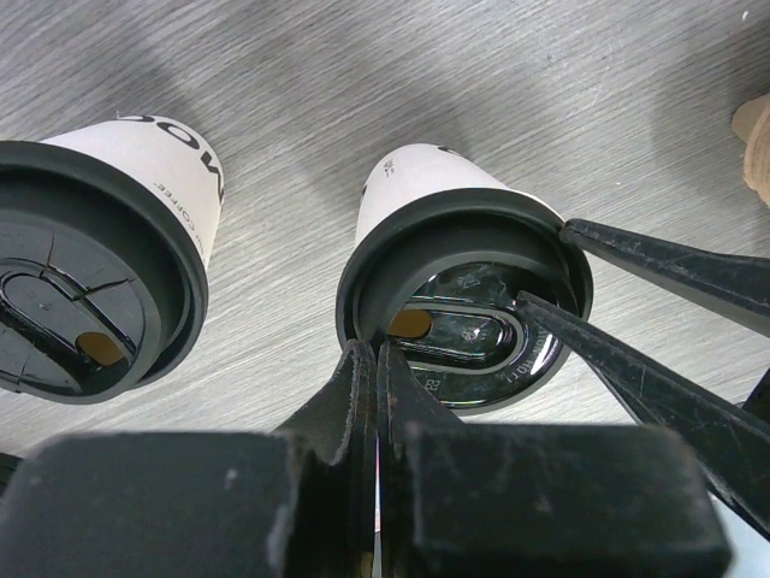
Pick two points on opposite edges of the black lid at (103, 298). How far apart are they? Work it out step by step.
Actual size ≈ 7.4 cm
Edges: (103, 164), (103, 399)
Apparent size = 399 - 164 = 235 px
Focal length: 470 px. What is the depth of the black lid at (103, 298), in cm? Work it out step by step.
Distance = focal length × actual size / apparent size = 470 × 7.4 / 235 = 14.8 cm
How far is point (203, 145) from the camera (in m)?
0.222
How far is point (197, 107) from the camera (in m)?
0.225
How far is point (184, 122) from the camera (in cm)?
22.8
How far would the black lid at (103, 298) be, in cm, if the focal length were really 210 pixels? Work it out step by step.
Distance = focal length × actual size / apparent size = 210 × 7.4 / 235 = 6.6 cm
